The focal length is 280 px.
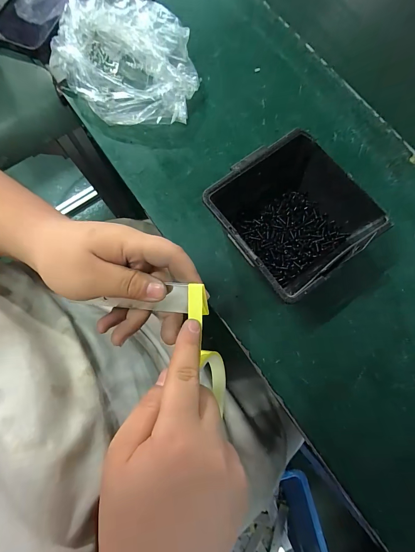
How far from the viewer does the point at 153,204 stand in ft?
0.978

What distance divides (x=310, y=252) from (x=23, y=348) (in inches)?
10.18

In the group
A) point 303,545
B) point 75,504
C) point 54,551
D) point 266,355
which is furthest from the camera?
point 303,545

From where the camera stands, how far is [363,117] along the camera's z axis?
12.63 inches

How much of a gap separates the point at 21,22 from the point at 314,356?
67.0 centimetres

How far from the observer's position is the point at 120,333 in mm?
225

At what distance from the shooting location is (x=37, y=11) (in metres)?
0.440

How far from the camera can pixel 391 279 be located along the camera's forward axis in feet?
0.922

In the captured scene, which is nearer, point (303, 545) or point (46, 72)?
point (46, 72)

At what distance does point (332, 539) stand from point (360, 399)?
95.8 centimetres

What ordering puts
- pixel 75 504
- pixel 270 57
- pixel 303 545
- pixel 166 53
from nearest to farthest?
pixel 75 504 → pixel 166 53 → pixel 270 57 → pixel 303 545

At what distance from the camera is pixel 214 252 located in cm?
29.0

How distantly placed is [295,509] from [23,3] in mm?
1363

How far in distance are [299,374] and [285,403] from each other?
0.095 ft

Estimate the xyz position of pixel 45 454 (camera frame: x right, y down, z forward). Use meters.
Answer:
(-0.104, 0.115, 0.178)

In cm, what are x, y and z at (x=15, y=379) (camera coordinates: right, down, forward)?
(-13.2, 7.2, 19.0)

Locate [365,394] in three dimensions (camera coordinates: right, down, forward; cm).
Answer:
(14.9, 11.1, 26.0)

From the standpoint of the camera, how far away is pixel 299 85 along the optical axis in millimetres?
336

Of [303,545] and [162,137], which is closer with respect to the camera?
[162,137]

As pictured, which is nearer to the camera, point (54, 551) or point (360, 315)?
point (54, 551)

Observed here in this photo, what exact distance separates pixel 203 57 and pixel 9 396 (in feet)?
1.333

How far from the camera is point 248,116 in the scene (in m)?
0.323

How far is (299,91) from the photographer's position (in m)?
0.336
